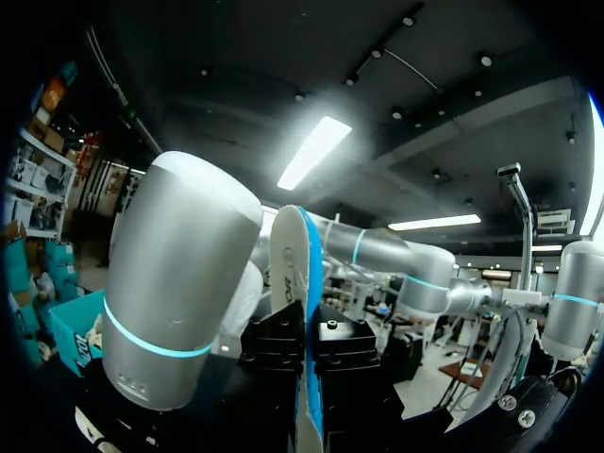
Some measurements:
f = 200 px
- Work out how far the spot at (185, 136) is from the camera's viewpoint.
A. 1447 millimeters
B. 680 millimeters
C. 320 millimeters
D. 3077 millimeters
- D.
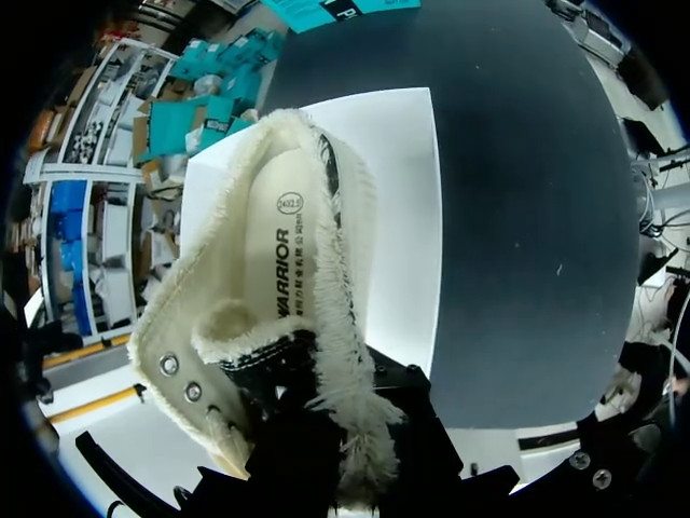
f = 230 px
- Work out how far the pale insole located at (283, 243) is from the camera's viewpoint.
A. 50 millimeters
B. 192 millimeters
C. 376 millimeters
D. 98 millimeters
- D.
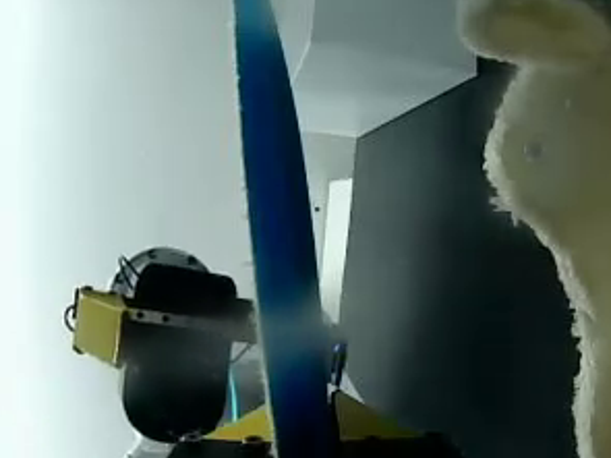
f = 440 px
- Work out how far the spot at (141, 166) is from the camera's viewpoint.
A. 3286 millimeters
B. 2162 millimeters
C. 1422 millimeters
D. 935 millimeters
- C.
